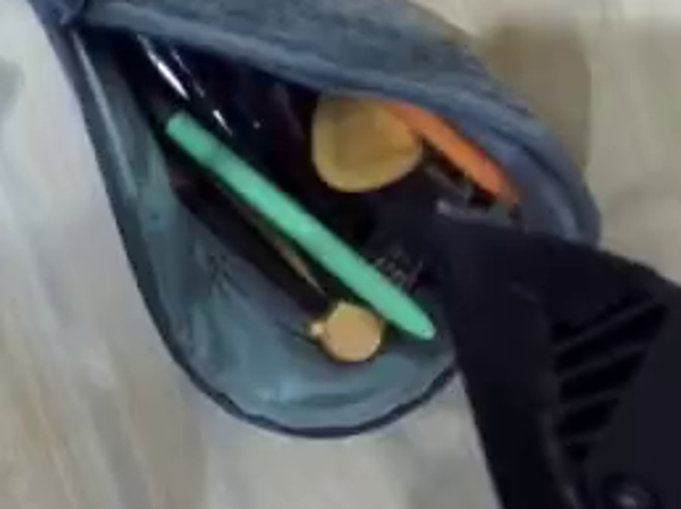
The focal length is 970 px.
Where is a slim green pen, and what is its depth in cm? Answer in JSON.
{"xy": [299, 225], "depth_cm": 32.1}
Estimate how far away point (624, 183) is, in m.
0.338
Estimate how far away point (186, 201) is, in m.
0.331
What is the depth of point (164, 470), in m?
0.415
